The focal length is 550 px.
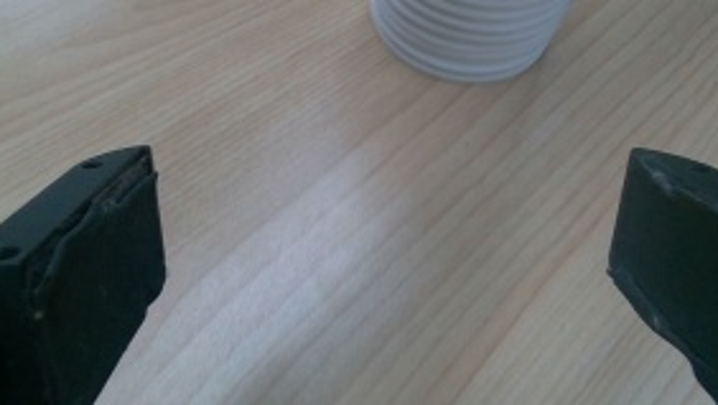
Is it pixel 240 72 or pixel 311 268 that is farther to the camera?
pixel 240 72

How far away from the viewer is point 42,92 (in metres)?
0.191

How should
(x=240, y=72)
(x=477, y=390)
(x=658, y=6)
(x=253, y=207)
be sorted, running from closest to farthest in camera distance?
(x=477, y=390) → (x=253, y=207) → (x=240, y=72) → (x=658, y=6)

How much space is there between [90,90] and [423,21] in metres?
0.119

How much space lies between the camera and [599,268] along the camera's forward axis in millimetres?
174

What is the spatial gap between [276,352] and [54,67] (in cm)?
13.2

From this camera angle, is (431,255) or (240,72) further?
(240,72)

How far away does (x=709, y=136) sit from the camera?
0.200 m

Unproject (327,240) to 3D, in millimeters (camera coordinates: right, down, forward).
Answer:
(-10, 12, 172)

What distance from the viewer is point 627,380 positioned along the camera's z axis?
15.9 cm

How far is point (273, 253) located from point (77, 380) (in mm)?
97

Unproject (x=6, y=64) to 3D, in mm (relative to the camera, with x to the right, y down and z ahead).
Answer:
(-127, -50, 195)

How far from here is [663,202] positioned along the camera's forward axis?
0.257 ft

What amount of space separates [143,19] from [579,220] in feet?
0.573

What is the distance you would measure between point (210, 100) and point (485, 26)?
9.7 centimetres

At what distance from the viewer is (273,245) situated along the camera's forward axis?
0.560 feet

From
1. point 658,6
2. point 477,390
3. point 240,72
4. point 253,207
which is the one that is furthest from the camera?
point 658,6

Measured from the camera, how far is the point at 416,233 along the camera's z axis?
0.575 ft

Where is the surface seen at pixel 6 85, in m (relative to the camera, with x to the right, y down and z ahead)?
(-0.125, -0.041, 0.192)

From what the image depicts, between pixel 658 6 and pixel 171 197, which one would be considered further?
pixel 658 6

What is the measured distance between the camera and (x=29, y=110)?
0.187 metres

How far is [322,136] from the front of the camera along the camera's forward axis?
0.189 meters
